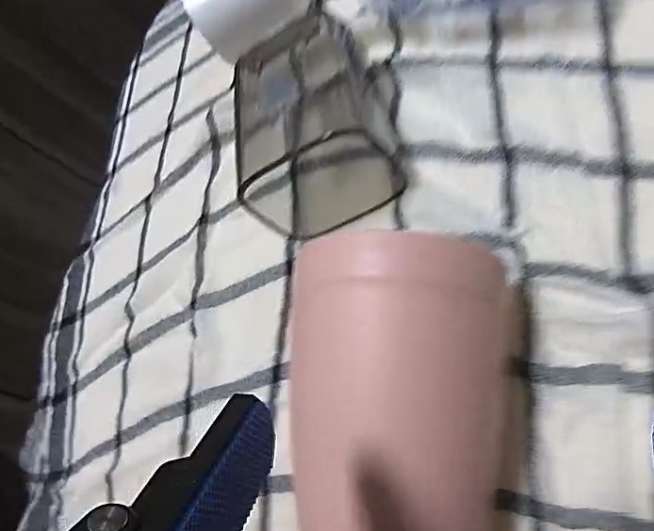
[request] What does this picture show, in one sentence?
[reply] A pink tumbler and a see-through smoky container lie on a white cloth with dark checked lines, with a black and blue gripper finger at the lower edge.
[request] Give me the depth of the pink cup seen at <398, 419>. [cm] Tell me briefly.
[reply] The pink cup seen at <398, 419> has a depth from the camera of 16.4cm.
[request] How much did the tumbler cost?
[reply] Can't tell from the photo.
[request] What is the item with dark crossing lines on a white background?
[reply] A checked cloth.
